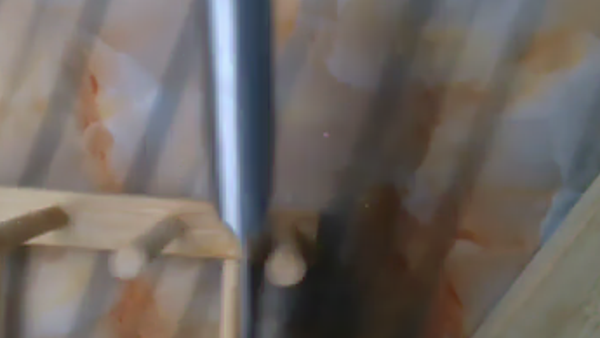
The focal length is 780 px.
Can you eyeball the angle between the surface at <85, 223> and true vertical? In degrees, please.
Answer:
89
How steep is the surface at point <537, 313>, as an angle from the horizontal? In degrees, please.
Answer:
2
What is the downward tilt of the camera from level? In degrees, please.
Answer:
88
